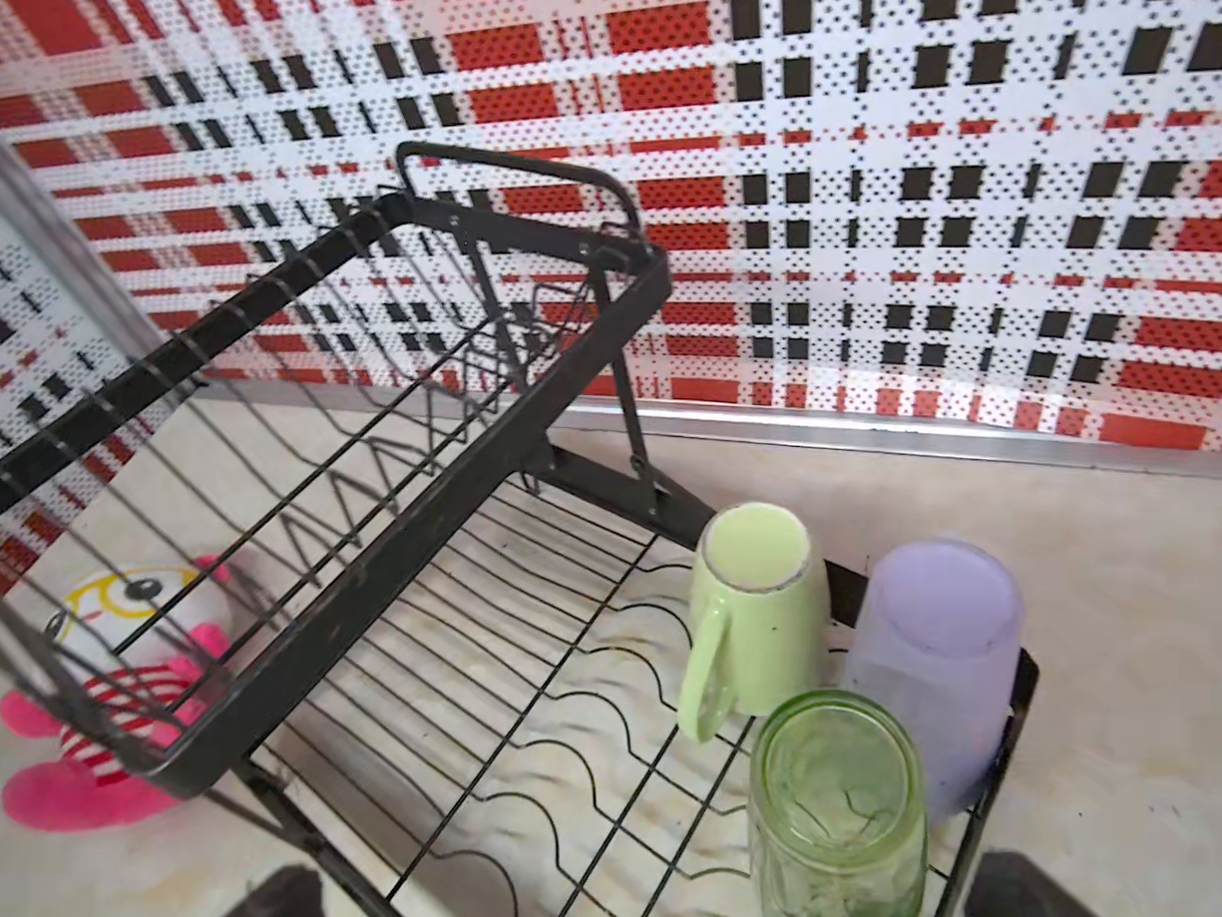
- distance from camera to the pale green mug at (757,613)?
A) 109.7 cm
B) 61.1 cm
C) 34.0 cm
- C
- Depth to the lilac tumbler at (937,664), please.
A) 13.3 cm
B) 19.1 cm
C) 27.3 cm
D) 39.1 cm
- C
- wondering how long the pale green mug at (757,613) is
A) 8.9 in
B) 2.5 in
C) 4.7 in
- C
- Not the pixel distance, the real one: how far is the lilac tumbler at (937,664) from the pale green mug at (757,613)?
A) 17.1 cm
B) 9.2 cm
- B
